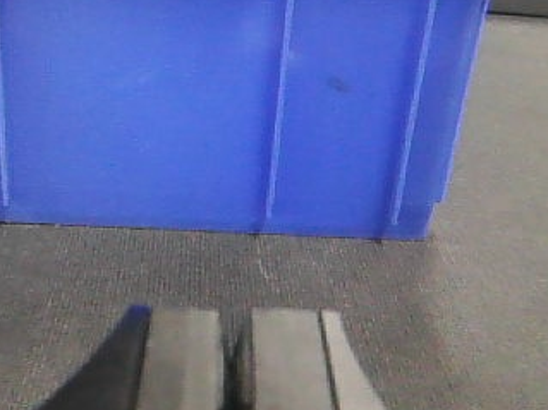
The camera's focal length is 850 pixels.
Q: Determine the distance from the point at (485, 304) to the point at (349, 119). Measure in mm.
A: 112
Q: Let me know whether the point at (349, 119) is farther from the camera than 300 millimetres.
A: yep
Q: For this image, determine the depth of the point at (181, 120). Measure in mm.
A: 423
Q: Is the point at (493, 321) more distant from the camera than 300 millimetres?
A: yep
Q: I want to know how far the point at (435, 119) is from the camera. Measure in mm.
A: 443
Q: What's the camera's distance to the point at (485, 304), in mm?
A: 422
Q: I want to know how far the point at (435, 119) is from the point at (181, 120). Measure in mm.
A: 131
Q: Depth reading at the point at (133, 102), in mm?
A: 415
